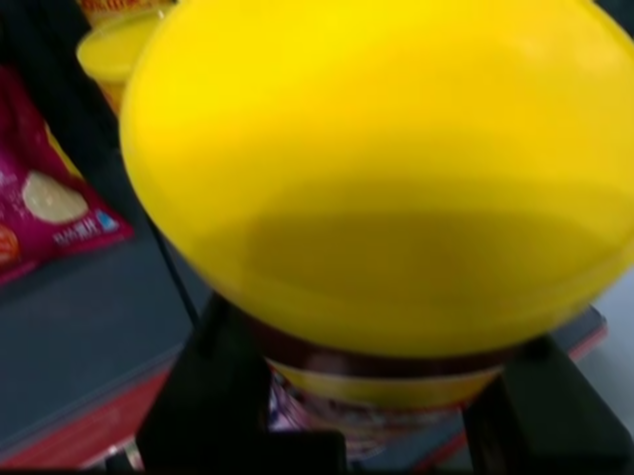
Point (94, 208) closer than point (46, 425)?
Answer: No.
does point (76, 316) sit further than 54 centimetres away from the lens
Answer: No.
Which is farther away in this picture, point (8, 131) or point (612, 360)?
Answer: Point (612, 360).
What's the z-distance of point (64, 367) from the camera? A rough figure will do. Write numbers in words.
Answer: Thirty-three centimetres.
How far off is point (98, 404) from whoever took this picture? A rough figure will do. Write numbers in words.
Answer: Thirty centimetres.
